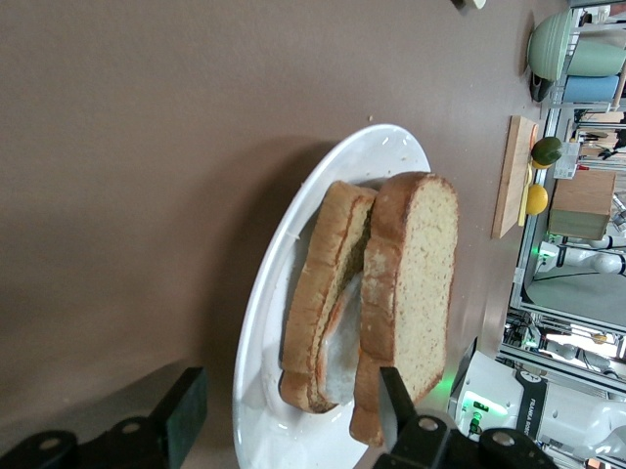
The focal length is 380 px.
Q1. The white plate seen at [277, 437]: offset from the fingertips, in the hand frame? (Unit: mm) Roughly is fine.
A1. 9 mm to the left; 40 mm down; 23 mm forward.

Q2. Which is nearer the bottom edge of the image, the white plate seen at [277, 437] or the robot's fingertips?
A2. The white plate seen at [277, 437].

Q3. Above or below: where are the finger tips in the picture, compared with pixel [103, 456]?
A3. Above.

